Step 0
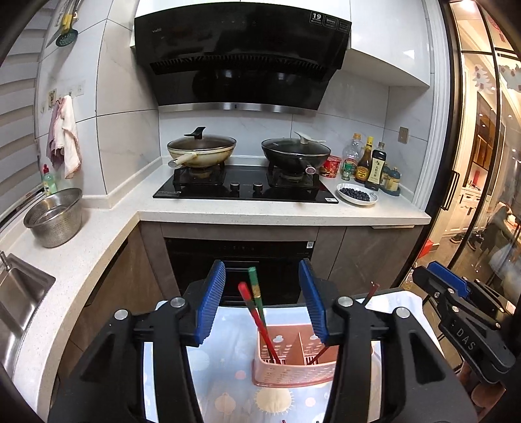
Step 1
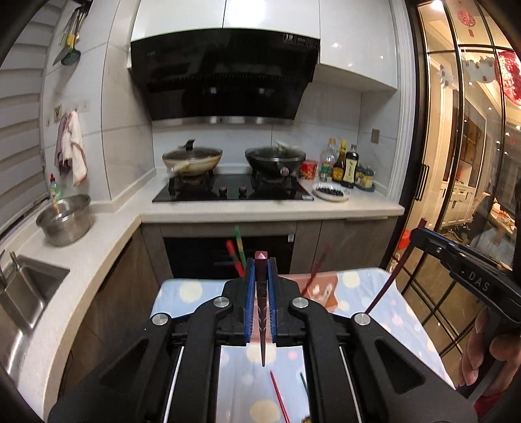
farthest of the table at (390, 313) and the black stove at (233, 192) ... the black stove
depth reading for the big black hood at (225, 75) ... 79.1 centimetres
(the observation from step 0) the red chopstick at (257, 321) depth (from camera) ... 21.8 centimetres
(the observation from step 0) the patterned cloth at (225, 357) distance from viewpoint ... 29.8 centimetres
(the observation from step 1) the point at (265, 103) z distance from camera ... 103.7 centimetres
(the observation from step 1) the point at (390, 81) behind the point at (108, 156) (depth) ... 13.8 centimetres
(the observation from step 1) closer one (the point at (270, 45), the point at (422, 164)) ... the point at (270, 45)
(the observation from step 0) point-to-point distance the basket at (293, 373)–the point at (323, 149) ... 85.0 centimetres
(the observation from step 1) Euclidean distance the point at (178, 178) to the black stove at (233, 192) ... 32.2 centimetres
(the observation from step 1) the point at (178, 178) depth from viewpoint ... 100.6 centimetres
